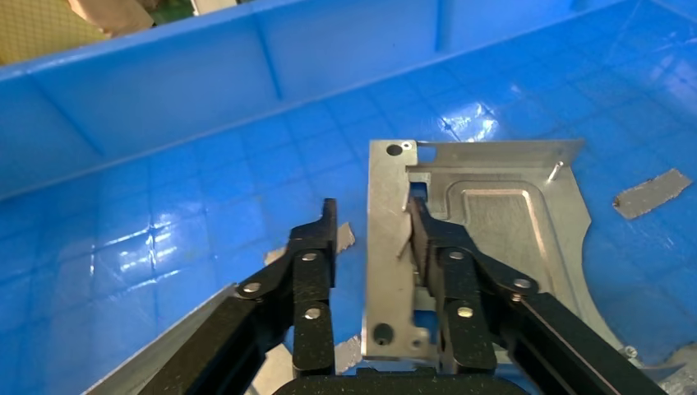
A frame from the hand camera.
Seen from the camera, point (672, 174) lies at a depth of 26.5 centimeters.
From the lens, point (632, 200) is about 25.5 centimeters away.
From the viewpoint of this photo, point (210, 281) is 24.7 centimeters away.
